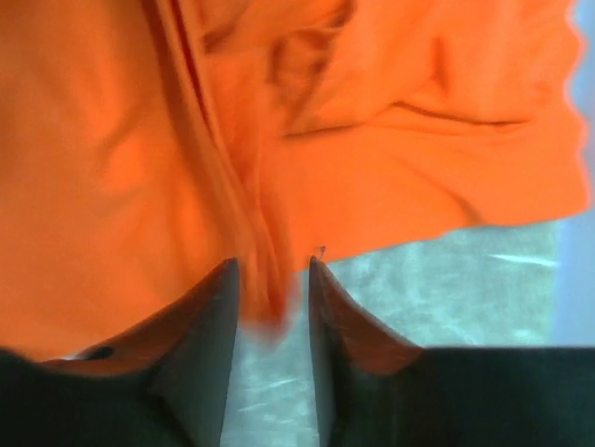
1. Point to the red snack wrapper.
There isn't a red snack wrapper in this view.
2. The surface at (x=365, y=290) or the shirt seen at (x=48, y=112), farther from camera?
The surface at (x=365, y=290) is the more distant one.
